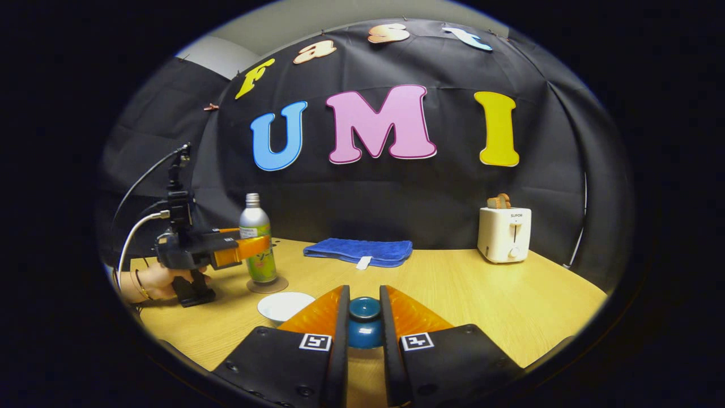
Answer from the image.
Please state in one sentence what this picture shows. The picture shows a fisheye view of a gripper holding or reaching for a small blue-green object over a light wooden table, with several household items and a black backdrop behind it.
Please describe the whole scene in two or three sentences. A light wooden table stands before a black fabric backdrop decorated with colourful letters reading "Fast UMI". On the table are a bottle, a white dish, a folded blue cloth and a white toaster, while a gripper with orange fingers is positioned around a blue-green object in the foreground. At the left, a person's hand is beside a second black and orange gripper device.
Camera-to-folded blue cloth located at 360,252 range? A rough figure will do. It's roughly 585 mm from the lens.
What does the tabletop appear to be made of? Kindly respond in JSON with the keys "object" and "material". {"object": "tabletop", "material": "wood"}
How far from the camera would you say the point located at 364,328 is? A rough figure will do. About 91 mm.
